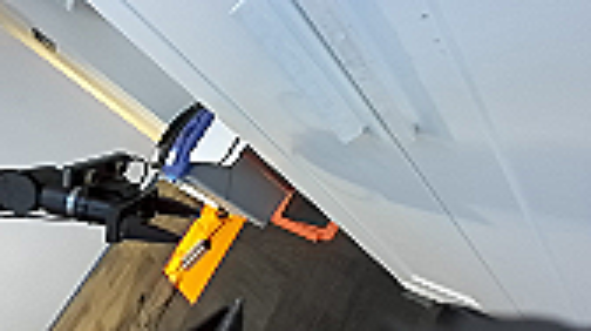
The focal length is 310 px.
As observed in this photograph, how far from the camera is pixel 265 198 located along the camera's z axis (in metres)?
1.82

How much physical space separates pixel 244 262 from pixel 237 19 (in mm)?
1671

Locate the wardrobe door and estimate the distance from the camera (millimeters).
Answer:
[423,132], 337 millimeters

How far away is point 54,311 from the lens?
1.86m

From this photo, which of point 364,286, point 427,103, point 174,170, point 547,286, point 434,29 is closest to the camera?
point 434,29

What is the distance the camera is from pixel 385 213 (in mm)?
612

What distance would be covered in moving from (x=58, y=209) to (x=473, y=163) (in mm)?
551

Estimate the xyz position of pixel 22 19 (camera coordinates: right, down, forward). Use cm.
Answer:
(-144.2, -81.5, 166.8)

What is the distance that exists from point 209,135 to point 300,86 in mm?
1241

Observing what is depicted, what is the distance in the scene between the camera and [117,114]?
6.761 feet

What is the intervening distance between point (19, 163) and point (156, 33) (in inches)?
74.08

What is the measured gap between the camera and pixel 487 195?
1.211ft

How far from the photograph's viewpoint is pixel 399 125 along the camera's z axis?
1.115 feet

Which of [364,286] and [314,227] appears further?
[314,227]

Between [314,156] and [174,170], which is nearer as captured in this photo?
[314,156]

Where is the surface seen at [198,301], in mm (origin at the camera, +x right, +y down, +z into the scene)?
(-532, 801, 1856)

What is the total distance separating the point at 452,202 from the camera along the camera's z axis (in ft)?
1.41

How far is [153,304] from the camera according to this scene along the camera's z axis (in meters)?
2.15
